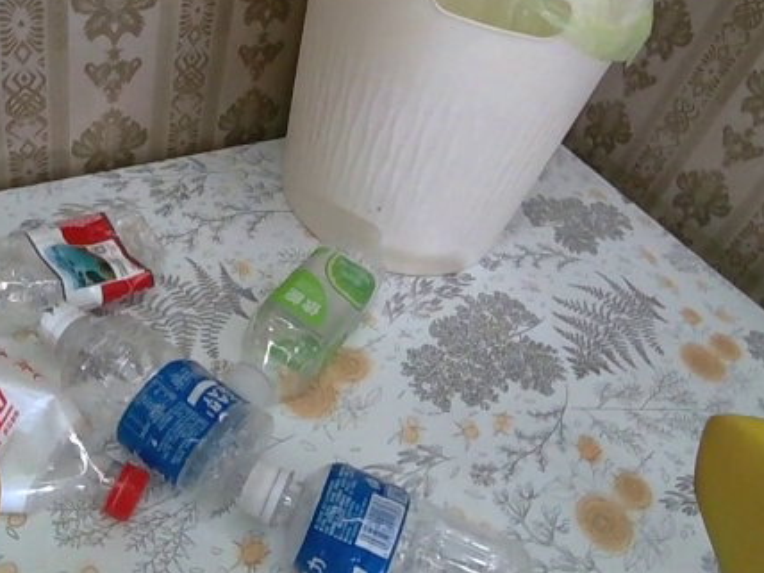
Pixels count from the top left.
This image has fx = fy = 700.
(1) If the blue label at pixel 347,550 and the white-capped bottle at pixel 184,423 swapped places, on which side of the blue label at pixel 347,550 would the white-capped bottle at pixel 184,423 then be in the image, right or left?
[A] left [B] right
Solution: B
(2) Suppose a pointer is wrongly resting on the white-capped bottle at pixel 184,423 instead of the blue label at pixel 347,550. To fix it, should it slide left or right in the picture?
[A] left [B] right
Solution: B
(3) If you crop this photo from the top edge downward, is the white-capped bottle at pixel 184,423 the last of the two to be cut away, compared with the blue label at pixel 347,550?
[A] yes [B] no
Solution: B
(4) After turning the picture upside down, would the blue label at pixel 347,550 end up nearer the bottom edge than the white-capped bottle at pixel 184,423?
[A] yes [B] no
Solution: B
